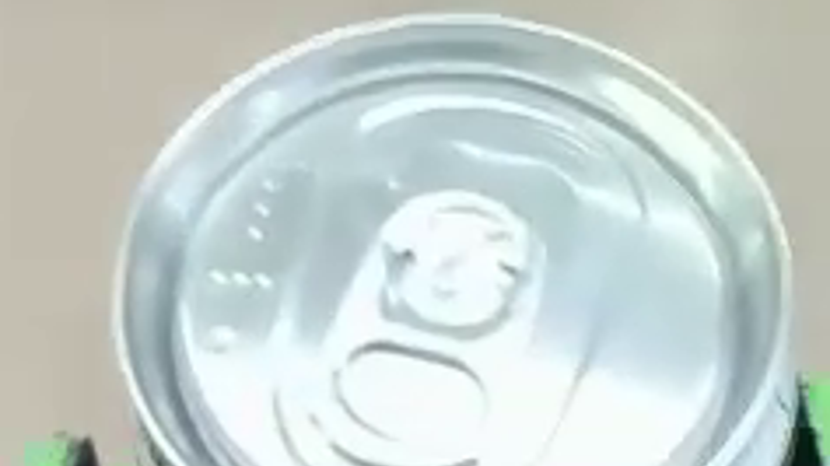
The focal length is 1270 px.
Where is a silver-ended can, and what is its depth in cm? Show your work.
Position in the image: (453, 317)
Edge pixels: (125, 354), (789, 312)
Span in the image = sqrt((789 - 125)^2 + (354 - 312)^2) = 665 px
Actual span ≈ 5.3 cm
Depth = focal length * actual span / span in the image = 1270 * 5.3 / 665 = 10.1 cm
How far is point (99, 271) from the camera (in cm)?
24.6
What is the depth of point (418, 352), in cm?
9.6
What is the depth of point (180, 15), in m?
0.29
